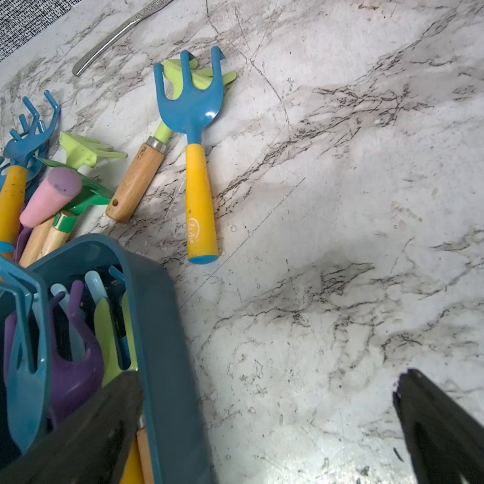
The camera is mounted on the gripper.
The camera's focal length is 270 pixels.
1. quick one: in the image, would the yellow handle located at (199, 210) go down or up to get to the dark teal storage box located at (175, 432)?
down
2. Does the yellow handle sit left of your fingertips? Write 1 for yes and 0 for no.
1
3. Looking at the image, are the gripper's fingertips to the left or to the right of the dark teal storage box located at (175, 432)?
right
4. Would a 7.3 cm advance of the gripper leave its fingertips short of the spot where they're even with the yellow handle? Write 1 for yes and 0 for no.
1
